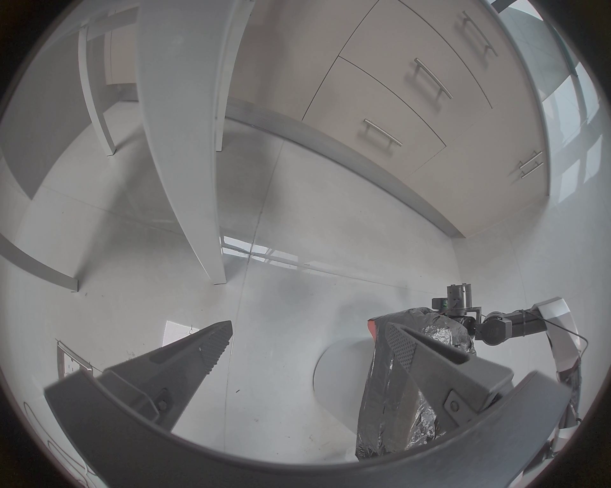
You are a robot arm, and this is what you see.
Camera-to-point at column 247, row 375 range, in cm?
Maybe 25 cm.
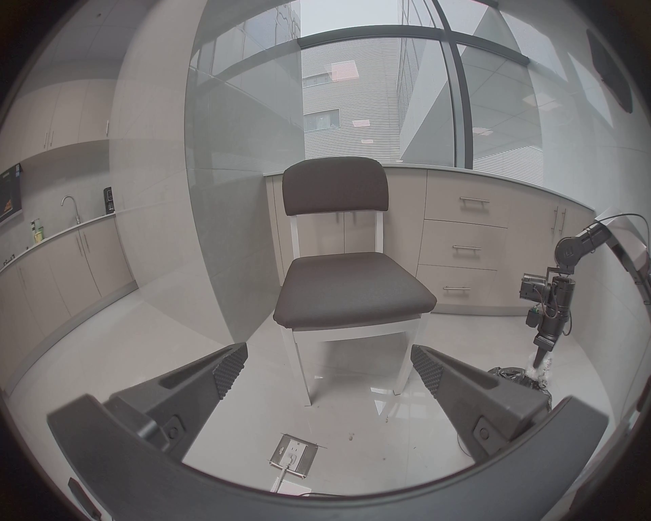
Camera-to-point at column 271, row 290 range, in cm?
Maybe 101 cm.
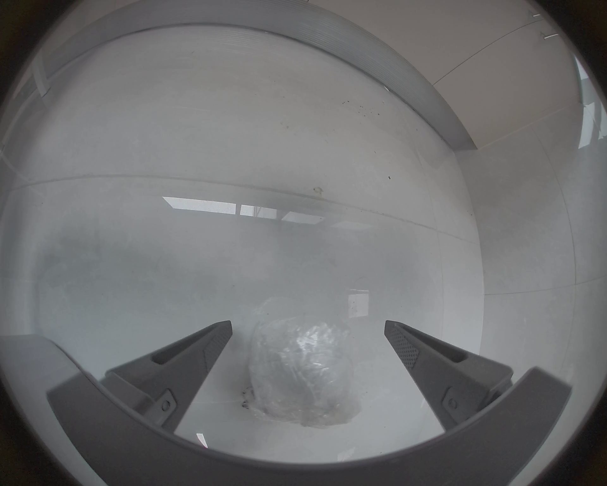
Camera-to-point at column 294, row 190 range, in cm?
Maybe 15 cm.
